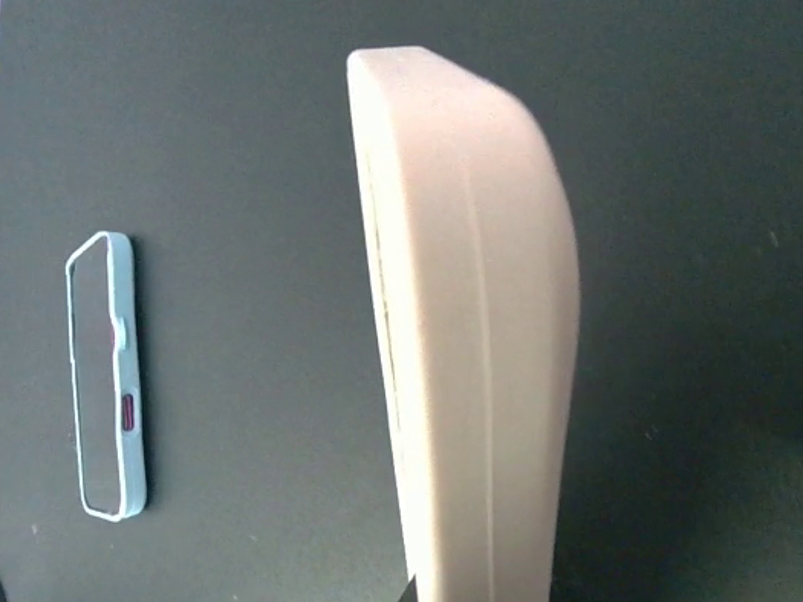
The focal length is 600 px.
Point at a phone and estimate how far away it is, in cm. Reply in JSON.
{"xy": [104, 362], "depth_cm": 31.5}
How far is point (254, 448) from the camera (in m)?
0.238
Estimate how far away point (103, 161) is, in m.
0.347
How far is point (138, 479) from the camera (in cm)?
30.3
